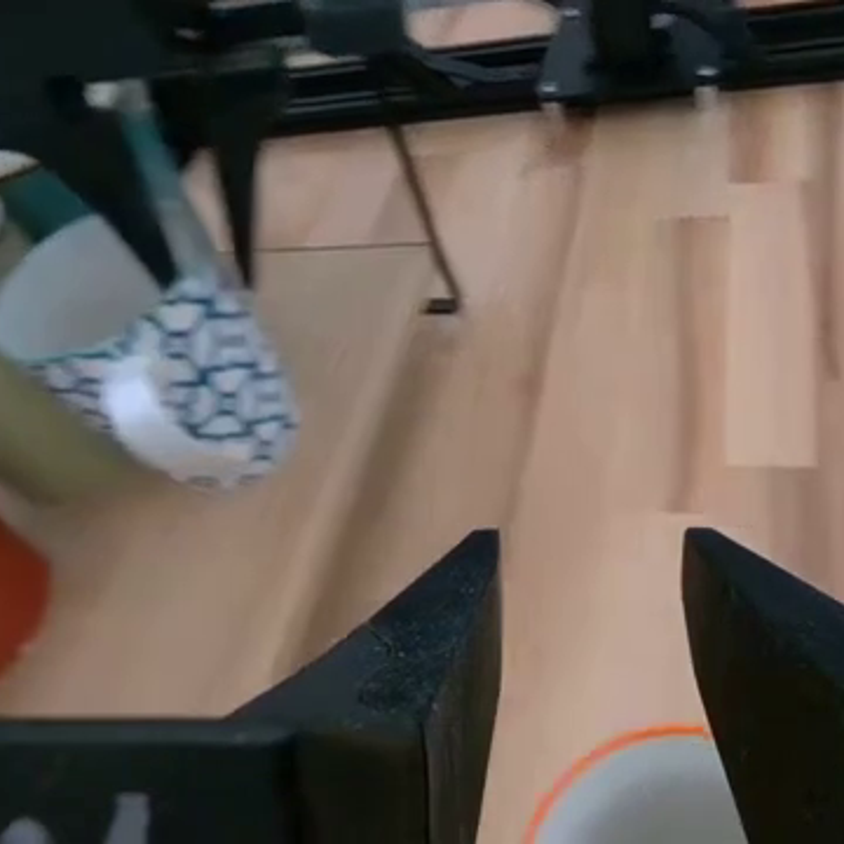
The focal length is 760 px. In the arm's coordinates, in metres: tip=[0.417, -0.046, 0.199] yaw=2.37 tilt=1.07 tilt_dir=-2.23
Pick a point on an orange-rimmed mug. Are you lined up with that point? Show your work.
Orange-rimmed mug: at (641, 793)
Spot straight below the gripper: (655, 776)
Gap right in the picture ≈ -0.004 m
Gap up in the picture ≈ -0.001 m
Picture right, in the arm's axes = (cos(yaw), sin(yaw)) = (cos(2.37), sin(2.37)) = (-0.717, 0.697)
Picture up, in the arm's axes = (-sin(yaw), cos(yaw)) = (-0.697, -0.717)
Move = gap right · picture right + gap up · picture up = -0.004 · (-0.717, 0.697) + (-0.001) · (-0.697, -0.717) = (0.004, -0.002) m
Target = tip + move = (0.417, -0.046) + (0.004, -0.002) = (0.421, -0.048) m
Distance to move = √(0.004² + (-0.002)²) = 0.004 m
Lined up (within 0.02 m)? 0.004 < 0.02, so yes
